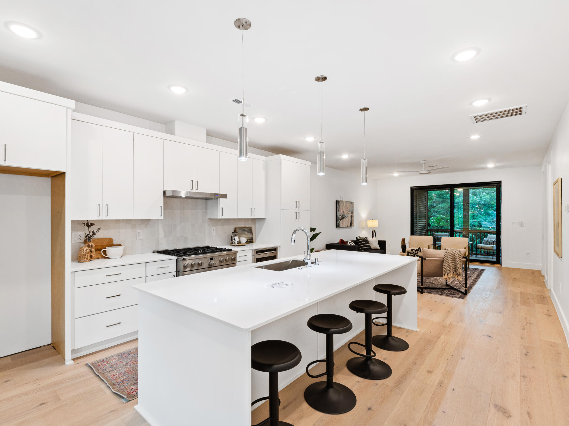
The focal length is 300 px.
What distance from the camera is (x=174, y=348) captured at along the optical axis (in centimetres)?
173

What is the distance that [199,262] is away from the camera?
3.55m

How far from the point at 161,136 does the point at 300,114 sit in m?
1.65

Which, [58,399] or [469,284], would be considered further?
[469,284]

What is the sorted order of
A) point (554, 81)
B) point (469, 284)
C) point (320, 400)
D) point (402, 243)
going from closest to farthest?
point (320, 400)
point (554, 81)
point (469, 284)
point (402, 243)

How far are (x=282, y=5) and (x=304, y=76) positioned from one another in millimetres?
889

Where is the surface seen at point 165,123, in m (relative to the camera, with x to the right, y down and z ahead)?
(-1.55, -1.17, 3.89)

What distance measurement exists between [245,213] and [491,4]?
358 cm

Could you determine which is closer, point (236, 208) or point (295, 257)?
point (295, 257)

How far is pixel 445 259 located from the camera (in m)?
5.08

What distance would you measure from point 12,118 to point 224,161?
90.8 inches

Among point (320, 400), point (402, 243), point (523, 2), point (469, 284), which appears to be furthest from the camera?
point (402, 243)

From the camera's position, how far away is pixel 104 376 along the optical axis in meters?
2.42

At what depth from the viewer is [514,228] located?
7.54 meters

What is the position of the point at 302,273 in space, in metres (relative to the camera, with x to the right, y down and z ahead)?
(0.15, 0.51, 2.52)

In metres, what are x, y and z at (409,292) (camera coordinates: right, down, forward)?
(1.45, 0.92, 3.50)

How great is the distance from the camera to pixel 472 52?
86.0 inches

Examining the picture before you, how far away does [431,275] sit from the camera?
5.21 metres

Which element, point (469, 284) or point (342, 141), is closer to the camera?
point (342, 141)

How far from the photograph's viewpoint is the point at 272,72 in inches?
99.1

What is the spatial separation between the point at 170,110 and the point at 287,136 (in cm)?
173

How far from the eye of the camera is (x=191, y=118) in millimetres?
3679

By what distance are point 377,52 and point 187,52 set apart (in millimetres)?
1399
